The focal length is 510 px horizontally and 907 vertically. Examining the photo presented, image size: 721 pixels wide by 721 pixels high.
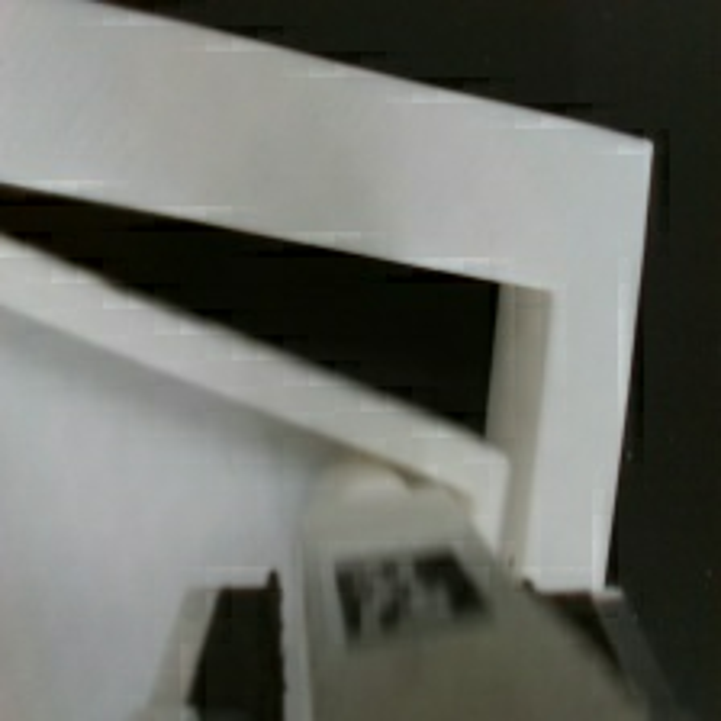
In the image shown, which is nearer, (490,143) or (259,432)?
(490,143)

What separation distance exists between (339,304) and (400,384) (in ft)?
0.069

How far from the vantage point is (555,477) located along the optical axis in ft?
0.385

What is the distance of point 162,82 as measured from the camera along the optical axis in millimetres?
97

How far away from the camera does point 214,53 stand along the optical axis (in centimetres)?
9.8

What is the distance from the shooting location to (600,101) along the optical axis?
137mm

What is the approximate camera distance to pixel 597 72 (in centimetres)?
13.6

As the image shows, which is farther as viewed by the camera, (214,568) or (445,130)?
(214,568)

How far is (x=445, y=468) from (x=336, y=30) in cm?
6.6

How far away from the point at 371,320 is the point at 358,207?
0.111ft

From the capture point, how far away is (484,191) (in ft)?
0.354

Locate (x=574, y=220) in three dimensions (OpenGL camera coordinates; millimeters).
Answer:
(45, 16, -111)

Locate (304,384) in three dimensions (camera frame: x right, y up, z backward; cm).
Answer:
(-1.3, -0.4, -10.7)

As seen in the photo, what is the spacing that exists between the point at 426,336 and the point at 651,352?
0.067m

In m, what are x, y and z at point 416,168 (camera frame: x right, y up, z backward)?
(0.011, 0.022, -0.105)

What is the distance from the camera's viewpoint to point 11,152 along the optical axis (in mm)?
96

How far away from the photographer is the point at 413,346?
139 mm

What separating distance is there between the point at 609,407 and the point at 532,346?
1.9 cm

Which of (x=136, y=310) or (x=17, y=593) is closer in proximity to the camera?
(x=136, y=310)

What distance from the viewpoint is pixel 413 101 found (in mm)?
104

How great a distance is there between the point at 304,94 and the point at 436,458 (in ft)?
0.169
